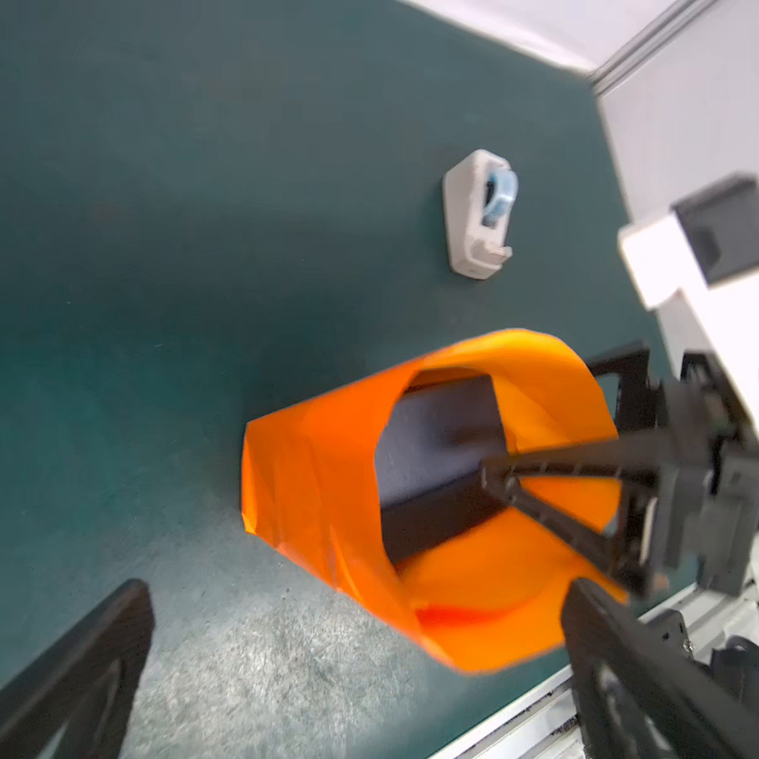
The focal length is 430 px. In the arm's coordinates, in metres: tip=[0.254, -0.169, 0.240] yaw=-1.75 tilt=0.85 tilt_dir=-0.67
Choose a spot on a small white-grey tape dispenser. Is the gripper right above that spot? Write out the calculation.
Small white-grey tape dispenser: at (476, 218)
Spot straight below the gripper: (203, 529)
Error right in the picture ~ 0.240 m
Error up in the picture ~ 0.276 m
Picture right, in the arm's axes = (cos(yaw), sin(yaw)) = (cos(-1.75), sin(-1.75)) = (-0.178, -0.984)
Picture up, in the arm's axes = (-sin(yaw), cos(yaw)) = (0.984, -0.178)
Move = error right * picture right + error up * picture up = 0.240 * (-0.178, -0.984) + 0.276 * (0.984, -0.178) = (0.229, -0.285) m
New position = tip + move = (0.254, -0.169) + (0.229, -0.285) = (0.483, -0.454) m
Length of the move = sqrt(0.229**2 + (-0.285)**2) = 0.366 m
Lined up (within 0.02 m)? 0.366 >= 0.02, so no
